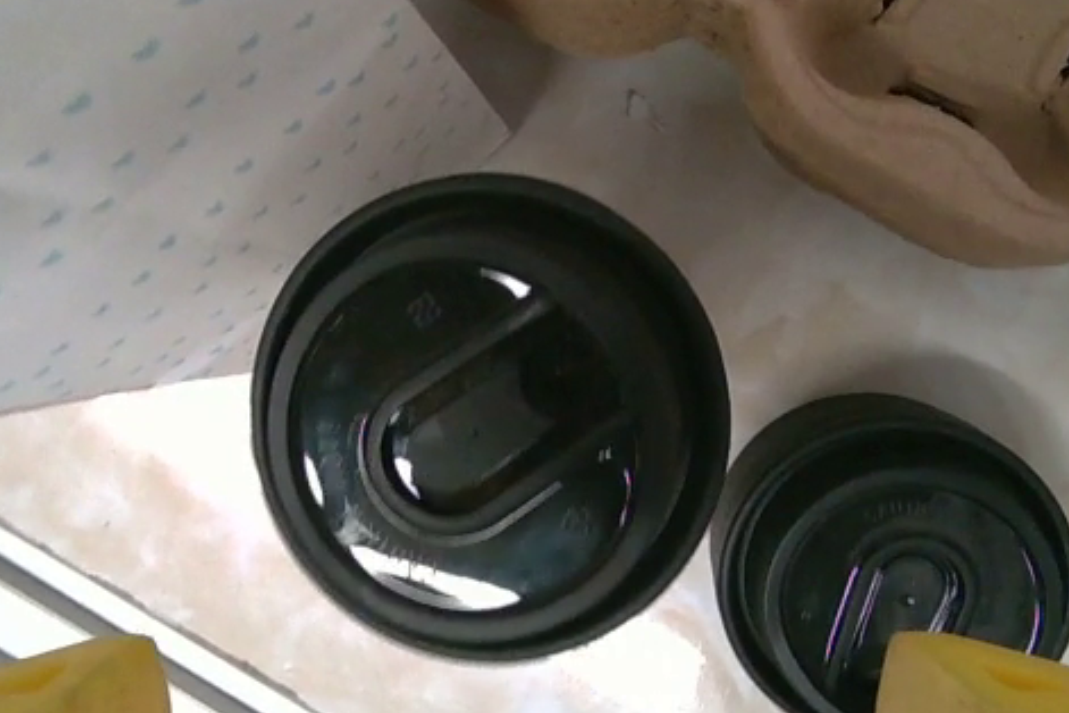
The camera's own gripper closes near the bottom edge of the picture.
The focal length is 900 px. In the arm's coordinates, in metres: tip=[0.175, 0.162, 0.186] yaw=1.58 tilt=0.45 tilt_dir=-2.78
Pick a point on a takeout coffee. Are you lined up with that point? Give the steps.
Takeout coffee: pixel (491, 446)
Spot straight below the gripper: (578, 539)
Gap right in the image ≈ -0.015 m
Gap up in the image ≈ 0.016 m
Image right, in the arm's axes = (cos(yaw), sin(yaw)) = (cos(1.58), sin(1.58)) = (-0.009, 1.000)
Image up, in the arm's axes = (-sin(yaw), cos(yaw)) = (-1.000, -0.009)
Move = gap right × image right + gap up × image up = -0.015 × (-0.009, 1.000) + 0.016 × (-1.000, -0.009) = (-0.016, -0.015) m
New position = tip + move = (0.175, 0.162) + (-0.016, -0.015) = (0.159, 0.147) m
Length of the move = √((-0.016)² + (-0.015)²) = 0.022 m
Lined up (within 0.02 m)? 0.022 ≥ 0.02, so no
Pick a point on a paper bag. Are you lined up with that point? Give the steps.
Paper bag: pixel (19, 128)
Spot straight below the gripper: (578, 539)
Gap right in the image ≈ -0.060 m
Gap up in the image ≈ 0.060 m
Image right, in the arm's axes = (cos(yaw), sin(yaw)) = (cos(1.58), sin(1.58)) = (-0.009, 1.000)
Image up, in the arm's axes = (-sin(yaw), cos(yaw)) = (-1.000, -0.009)
Move = gap right × image right + gap up × image up = -0.060 × (-0.009, 1.000) + 0.060 × (-1.000, -0.009) = (-0.059, -0.061) m
New position = tip + move = (0.175, 0.162) + (-0.059, -0.061) = (0.116, 0.101) m
Length of the move = √((-0.059)² + (-0.061)²) = 0.085 m
Lined up (within 0.02 m)? 0.085 ≥ 0.02, so no
